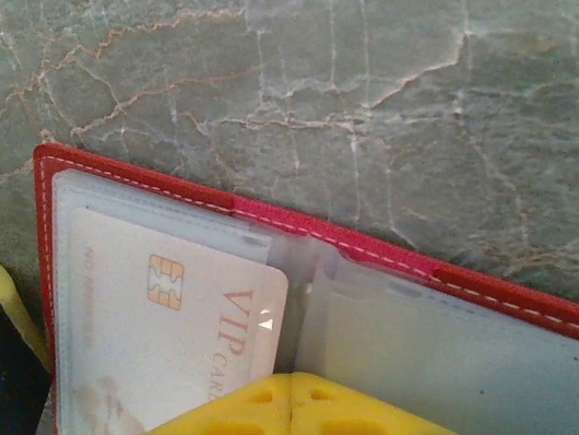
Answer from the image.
<question>Camera-to-red card holder seen at [144, 175] range? A rough figure will do.</question>
<answer>10 cm.</answer>
<question>whether point [23, 387] is farther from the viewer than point [546, 285]
Yes or no?</question>
<answer>Yes.</answer>
<question>Checking: how far is point [546, 285] from the red card holder seen at [144, 175]? A rough figure will do.</question>
<answer>9 cm.</answer>
<question>How far is point [572, 215] located from point [39, 433]? A rough figure will do.</question>
<answer>18 cm.</answer>
